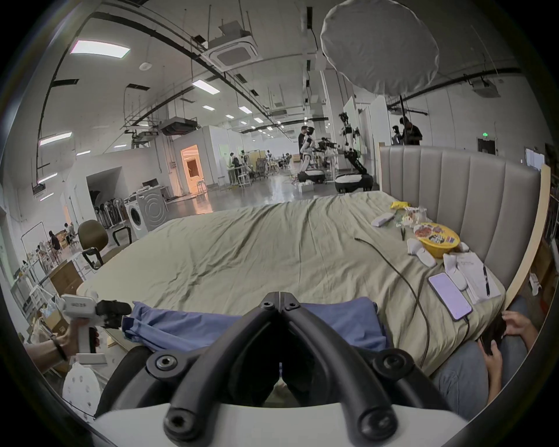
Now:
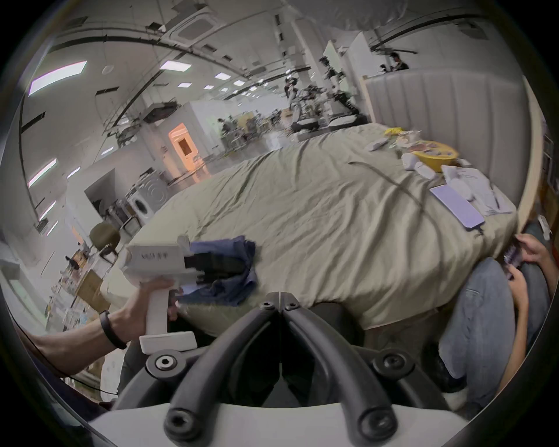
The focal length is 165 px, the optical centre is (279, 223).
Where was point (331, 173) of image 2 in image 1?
[336, 248]
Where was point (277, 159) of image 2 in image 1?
[282, 216]
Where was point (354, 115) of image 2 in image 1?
[360, 175]
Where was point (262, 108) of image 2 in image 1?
[273, 149]
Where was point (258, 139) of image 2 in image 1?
[263, 180]
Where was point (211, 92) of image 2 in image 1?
[230, 122]
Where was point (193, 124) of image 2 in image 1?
[206, 148]
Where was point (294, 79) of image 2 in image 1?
[311, 129]
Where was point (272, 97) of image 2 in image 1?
[285, 140]
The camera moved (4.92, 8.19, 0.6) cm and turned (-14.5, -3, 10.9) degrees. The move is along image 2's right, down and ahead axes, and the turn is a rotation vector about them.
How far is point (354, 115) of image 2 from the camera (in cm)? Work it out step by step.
Match in image 1: (360, 175)
Lens distortion: too large to triangulate
Estimated depth: about 227.4 cm
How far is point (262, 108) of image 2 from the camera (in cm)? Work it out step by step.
Match in image 1: (273, 149)
Lens distortion: too large to triangulate
Estimated depth: about 607.2 cm
